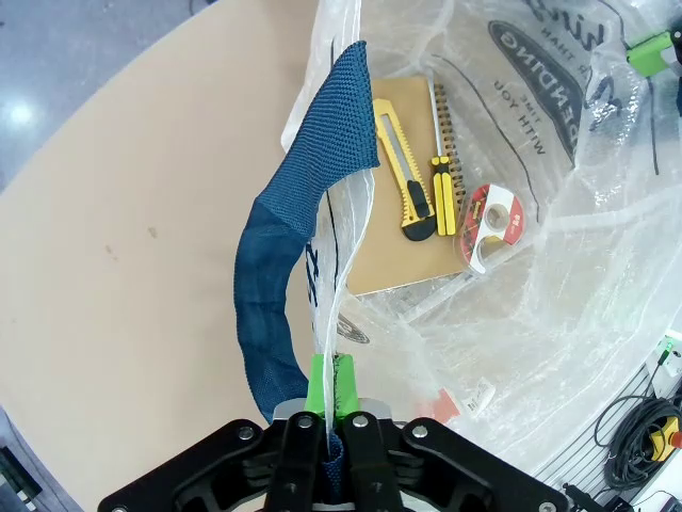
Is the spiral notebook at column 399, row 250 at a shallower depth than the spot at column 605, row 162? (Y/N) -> N
